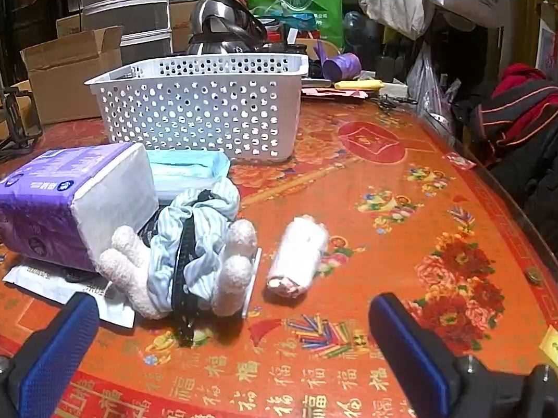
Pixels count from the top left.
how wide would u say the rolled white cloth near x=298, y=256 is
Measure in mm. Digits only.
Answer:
34
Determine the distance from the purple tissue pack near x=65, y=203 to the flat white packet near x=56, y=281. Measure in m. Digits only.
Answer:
0.090
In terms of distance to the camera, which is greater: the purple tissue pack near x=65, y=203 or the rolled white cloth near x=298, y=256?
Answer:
rolled white cloth
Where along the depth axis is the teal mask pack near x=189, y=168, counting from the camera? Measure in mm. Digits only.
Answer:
347
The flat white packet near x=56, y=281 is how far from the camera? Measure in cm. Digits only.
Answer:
23.0
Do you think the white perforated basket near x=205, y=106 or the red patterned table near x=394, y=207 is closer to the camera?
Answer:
red patterned table
